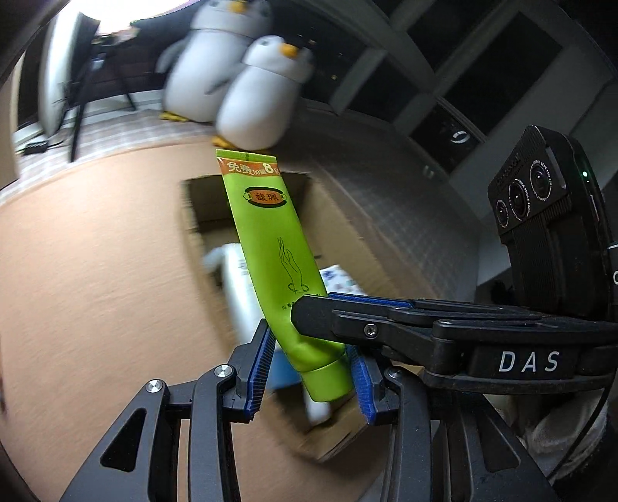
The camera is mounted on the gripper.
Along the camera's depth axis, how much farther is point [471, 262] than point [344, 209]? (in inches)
9.6in
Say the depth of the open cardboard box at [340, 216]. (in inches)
11.4in
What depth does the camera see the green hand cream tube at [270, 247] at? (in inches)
5.0in
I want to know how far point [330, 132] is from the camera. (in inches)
25.1in
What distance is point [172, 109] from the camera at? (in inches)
13.3in
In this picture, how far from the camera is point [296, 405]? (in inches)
7.6in
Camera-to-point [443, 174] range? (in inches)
47.0in
